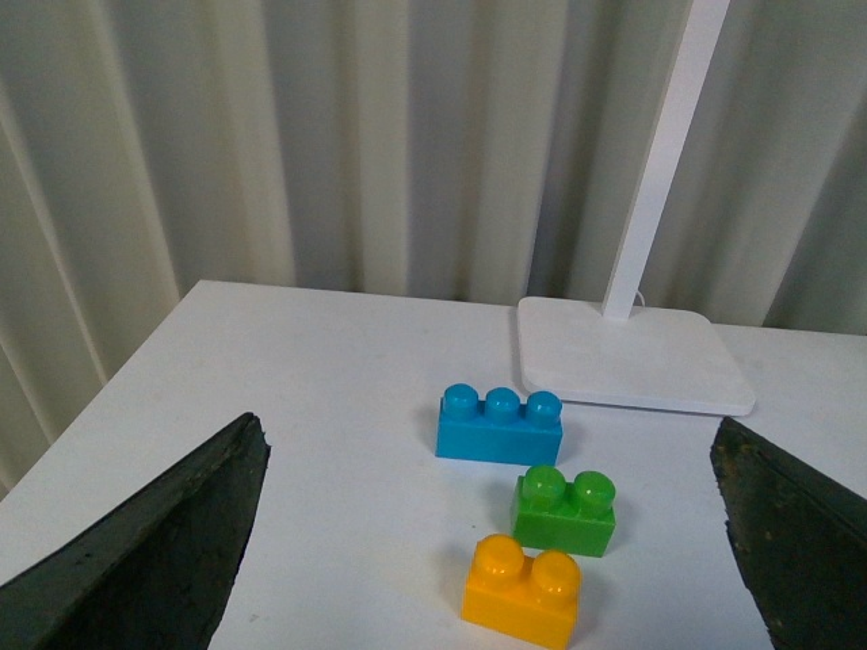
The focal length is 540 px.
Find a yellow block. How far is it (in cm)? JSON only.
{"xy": [524, 591], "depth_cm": 29.9}
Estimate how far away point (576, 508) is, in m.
0.349
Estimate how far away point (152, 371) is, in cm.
51.6
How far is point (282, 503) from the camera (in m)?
0.394
